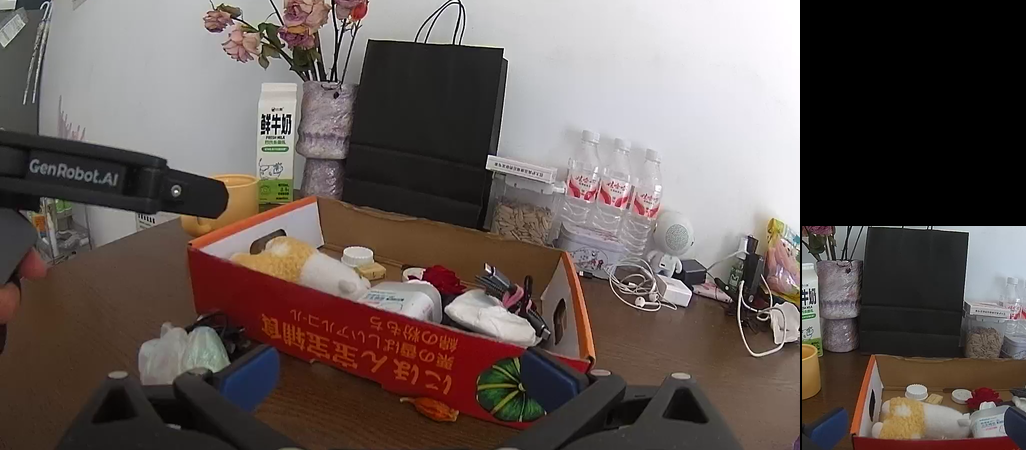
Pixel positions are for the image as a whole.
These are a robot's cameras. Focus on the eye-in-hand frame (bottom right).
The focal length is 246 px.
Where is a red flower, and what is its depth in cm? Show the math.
Location: (982, 396)
Edges: (966, 402), (998, 392)
Size in pixels = sqrt((998 - 966)^2 + (402 - 392)^2) = 34 px
Physical size: about 5.7 cm
Distance from the camera = focal length * physical size / size in pixels = 246 * 5.7 / 34 = 41.2 cm
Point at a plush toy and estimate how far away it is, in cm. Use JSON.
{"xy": [917, 417], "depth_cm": 29.7}
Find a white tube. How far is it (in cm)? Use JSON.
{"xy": [989, 423], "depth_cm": 30.0}
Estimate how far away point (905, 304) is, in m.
0.598
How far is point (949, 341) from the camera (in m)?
0.628
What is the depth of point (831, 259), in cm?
55.0
